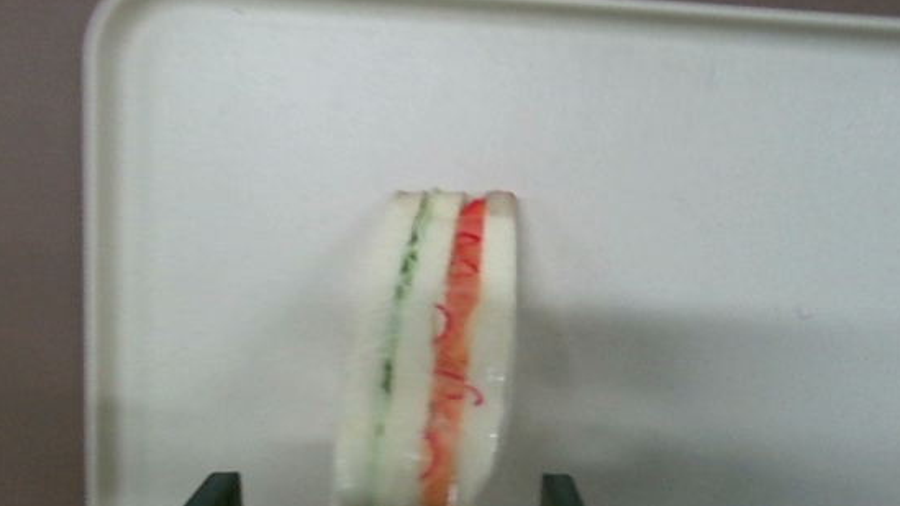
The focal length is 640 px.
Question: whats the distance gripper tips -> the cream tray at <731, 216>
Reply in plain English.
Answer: Straight-line range from the fingertips to the cream tray at <731, 216>: 16.4 cm.

